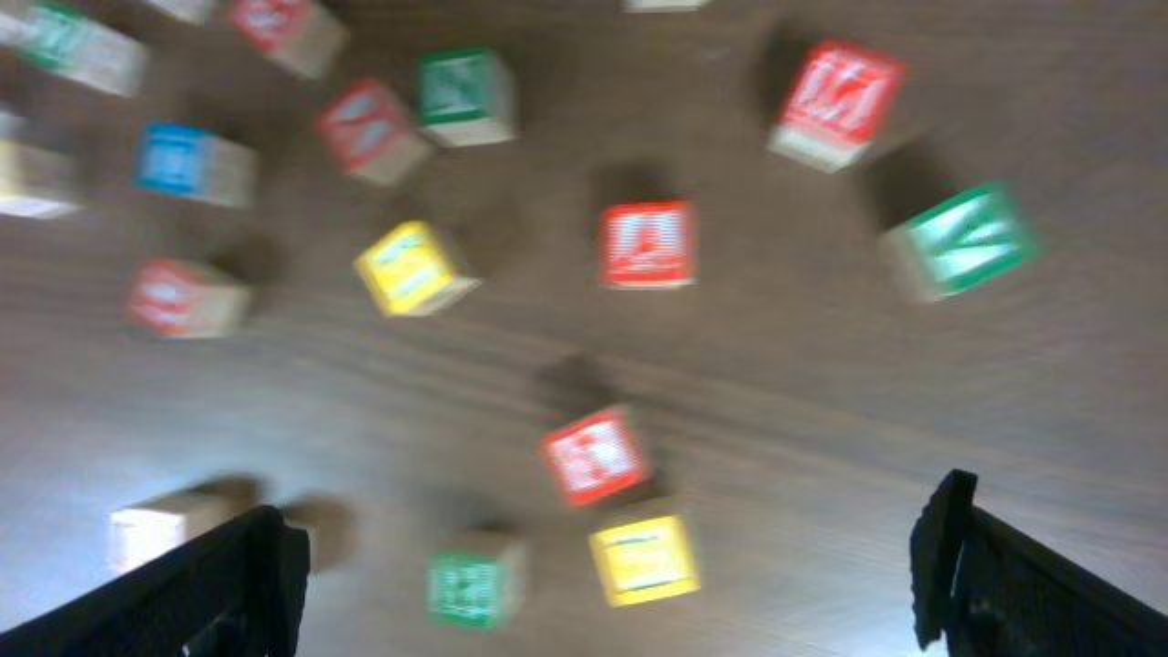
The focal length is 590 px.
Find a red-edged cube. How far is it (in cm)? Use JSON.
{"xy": [650, 245], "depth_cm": 22.8}
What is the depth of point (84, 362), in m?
0.332
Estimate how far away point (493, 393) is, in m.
0.276
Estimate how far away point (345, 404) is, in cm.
29.4
